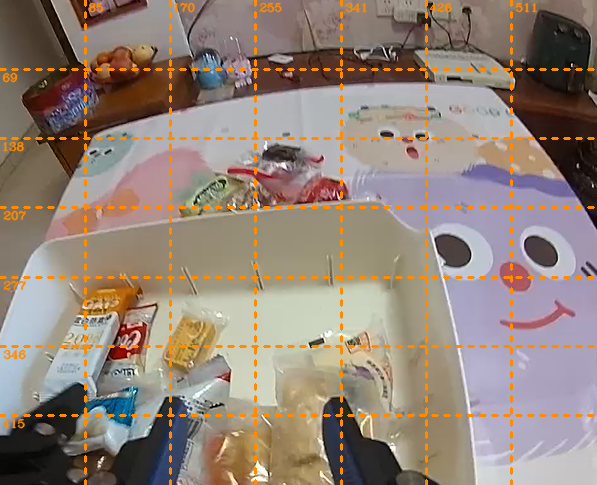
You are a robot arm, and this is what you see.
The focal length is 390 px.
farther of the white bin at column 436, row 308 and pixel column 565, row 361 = pixel column 565, row 361
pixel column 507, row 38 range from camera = 129.6 cm
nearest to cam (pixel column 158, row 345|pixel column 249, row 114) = pixel column 158, row 345
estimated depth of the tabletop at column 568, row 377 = 24.2 cm
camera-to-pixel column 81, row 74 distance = 101.6 cm
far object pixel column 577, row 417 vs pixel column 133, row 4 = pixel column 133, row 4
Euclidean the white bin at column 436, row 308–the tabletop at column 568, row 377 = 15.5 cm
